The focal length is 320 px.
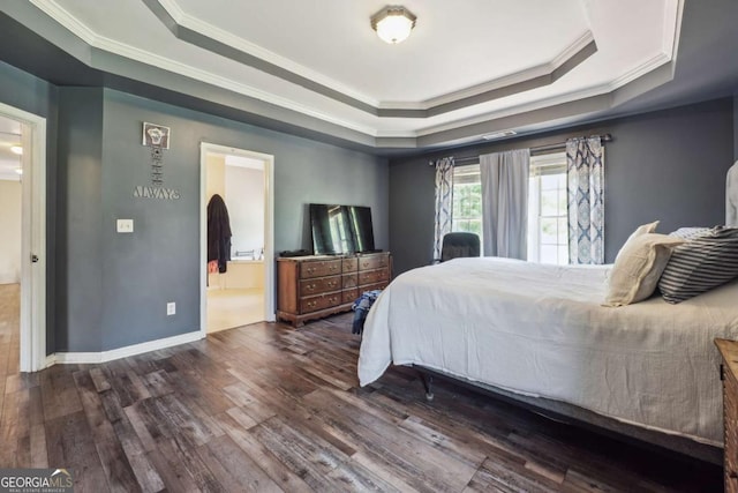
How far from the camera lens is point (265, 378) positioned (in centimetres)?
249

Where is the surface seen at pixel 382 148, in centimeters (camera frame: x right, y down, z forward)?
(21, -153, 494)

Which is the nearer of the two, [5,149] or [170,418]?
[170,418]

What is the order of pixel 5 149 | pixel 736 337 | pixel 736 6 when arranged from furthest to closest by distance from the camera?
pixel 5 149 → pixel 736 6 → pixel 736 337

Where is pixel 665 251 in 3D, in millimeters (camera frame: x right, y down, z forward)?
(1393, 22, 1484)

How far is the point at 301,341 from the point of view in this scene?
131 inches

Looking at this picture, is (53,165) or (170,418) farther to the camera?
(53,165)

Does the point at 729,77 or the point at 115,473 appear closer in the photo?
the point at 115,473

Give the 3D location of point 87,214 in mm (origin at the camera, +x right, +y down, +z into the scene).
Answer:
(-2474, -283, 2775)

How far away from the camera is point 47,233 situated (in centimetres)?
269

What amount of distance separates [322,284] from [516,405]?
8.66ft

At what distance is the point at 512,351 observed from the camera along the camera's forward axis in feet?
5.50

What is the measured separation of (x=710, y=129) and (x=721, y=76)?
2.39 feet

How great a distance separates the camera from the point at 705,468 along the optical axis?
4.64 ft

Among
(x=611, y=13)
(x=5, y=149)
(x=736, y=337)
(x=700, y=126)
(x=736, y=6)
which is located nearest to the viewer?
(x=736, y=337)

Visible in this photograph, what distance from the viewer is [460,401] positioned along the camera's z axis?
2.15 metres

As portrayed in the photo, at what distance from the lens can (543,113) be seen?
3711 mm

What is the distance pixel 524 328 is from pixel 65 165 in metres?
3.78

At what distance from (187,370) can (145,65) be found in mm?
2581

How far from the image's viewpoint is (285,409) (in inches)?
80.7

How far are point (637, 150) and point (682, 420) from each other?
330cm

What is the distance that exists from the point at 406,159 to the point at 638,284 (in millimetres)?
4482

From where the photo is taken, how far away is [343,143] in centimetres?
468
